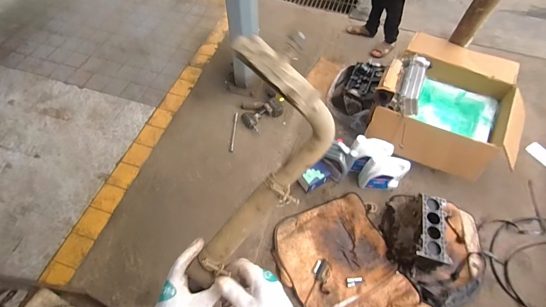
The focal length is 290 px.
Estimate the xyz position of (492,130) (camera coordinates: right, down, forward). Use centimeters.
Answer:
(132.9, -14.0, 173.8)

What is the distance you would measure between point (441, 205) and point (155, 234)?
1509 millimetres

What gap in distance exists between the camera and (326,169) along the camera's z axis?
5.539 ft

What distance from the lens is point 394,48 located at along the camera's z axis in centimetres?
237.8

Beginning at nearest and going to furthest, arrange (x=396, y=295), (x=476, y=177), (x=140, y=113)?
(x=396, y=295)
(x=476, y=177)
(x=140, y=113)

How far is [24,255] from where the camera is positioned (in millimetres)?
1466

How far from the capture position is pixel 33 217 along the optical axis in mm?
1570

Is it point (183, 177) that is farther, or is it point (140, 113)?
point (140, 113)

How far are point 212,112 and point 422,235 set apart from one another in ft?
4.749

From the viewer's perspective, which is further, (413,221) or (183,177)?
(183,177)

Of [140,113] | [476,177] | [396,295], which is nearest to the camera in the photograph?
[396,295]

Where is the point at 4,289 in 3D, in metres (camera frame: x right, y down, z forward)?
(-0.987, 0.501, 1.043)

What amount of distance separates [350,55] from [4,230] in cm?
260.7

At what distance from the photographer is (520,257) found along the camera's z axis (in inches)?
63.78

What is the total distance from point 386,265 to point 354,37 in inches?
72.74

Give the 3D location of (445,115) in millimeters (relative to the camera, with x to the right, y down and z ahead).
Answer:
(1176, -259, 1961)

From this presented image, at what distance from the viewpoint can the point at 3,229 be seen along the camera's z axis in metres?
1.600

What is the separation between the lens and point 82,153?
1.786 meters

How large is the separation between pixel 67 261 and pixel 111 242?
0.222m

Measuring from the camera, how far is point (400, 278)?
147.6cm

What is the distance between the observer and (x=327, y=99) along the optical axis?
2085 mm

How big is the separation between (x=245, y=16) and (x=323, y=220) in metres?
1.216

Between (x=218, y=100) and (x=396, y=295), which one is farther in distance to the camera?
(x=218, y=100)
